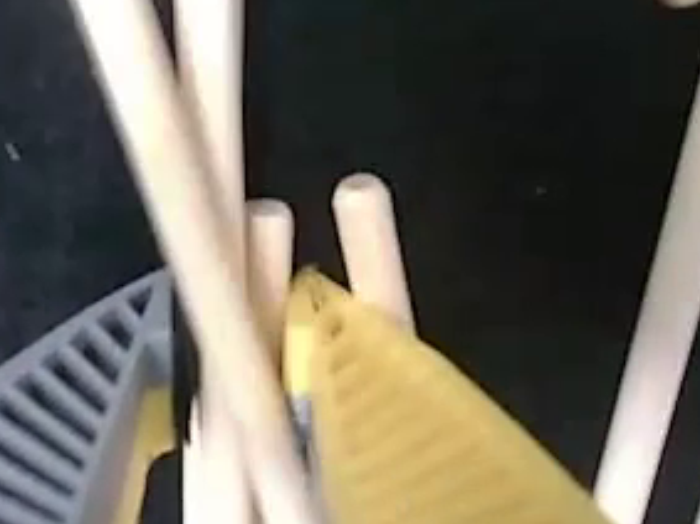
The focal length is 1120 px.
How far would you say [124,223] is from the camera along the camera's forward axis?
0.141 m

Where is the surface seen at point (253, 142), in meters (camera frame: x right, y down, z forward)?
(-0.012, -0.014, 0.135)

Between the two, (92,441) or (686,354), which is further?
(686,354)

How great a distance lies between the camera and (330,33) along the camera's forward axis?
128mm

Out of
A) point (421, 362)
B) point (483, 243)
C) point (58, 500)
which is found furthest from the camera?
point (483, 243)

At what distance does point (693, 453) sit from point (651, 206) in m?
0.039

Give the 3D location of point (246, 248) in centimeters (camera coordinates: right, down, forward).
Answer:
(-1.3, -0.2, 13.8)

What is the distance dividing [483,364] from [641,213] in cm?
2.9

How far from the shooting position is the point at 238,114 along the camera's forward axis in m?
0.132

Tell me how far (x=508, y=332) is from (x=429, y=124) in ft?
0.104

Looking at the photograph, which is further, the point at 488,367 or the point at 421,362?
the point at 488,367

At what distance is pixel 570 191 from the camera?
0.140 meters

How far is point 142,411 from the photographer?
11.7 cm

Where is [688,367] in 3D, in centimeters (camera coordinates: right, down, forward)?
(4.4, 1.3, 15.3)

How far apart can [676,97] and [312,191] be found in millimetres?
44

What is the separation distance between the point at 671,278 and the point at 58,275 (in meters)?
0.078

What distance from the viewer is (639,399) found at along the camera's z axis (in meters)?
0.155

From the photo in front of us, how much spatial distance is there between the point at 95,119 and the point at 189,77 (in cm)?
1.4

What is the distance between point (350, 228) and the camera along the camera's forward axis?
13.9cm

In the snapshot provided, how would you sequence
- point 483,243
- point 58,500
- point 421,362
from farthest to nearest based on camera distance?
point 483,243
point 421,362
point 58,500

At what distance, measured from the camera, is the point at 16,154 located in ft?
0.442

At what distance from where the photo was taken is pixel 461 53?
0.130 m
